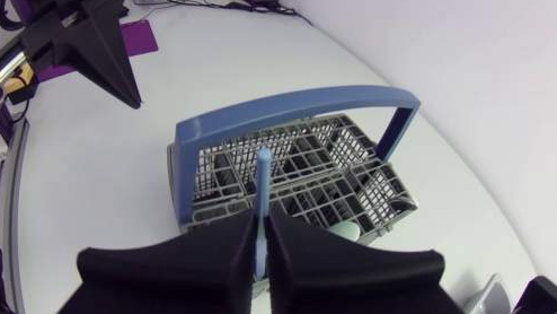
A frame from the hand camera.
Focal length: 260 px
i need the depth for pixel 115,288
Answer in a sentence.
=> The estimated depth of pixel 115,288 from the camera is 37 mm.
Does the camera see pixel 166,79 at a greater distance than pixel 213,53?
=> No
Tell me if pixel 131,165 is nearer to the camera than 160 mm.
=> No
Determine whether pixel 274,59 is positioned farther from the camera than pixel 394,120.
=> Yes
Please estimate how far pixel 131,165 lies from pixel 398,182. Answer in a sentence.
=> Going straight from pixel 131,165 to pixel 398,182 covers 355 mm.
